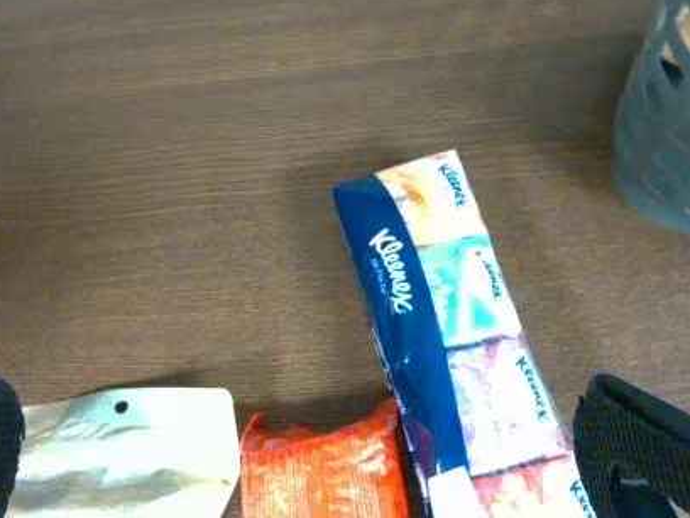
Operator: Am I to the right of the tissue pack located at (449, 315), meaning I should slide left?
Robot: no
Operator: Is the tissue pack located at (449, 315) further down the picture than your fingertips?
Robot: no
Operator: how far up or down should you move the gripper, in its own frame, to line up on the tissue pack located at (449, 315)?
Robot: 85 mm down
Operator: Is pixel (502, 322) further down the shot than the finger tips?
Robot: no
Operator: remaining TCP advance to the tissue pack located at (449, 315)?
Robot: 143 mm
